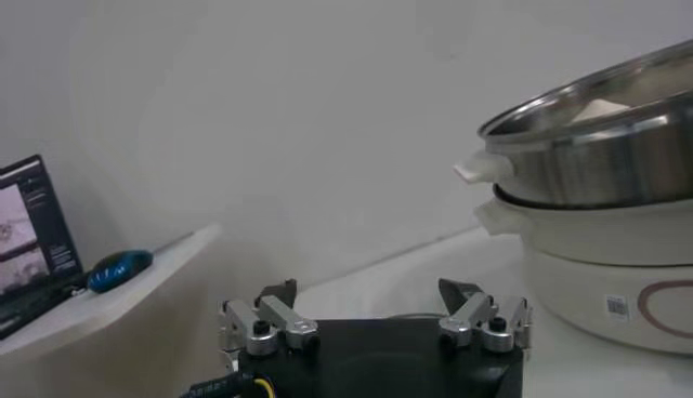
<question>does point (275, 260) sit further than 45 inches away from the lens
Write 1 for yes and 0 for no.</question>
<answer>0</answer>
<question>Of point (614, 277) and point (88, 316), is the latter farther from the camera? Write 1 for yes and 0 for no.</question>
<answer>1</answer>
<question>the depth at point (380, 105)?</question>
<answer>26.4 inches</answer>
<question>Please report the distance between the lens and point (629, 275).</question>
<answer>11.4 inches</answer>
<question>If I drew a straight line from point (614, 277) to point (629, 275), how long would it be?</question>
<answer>0.4 inches</answer>
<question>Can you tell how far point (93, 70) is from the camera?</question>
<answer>27.0 inches</answer>
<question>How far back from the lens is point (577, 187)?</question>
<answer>11.4 inches</answer>
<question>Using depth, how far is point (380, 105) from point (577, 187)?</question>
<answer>17.1 inches</answer>
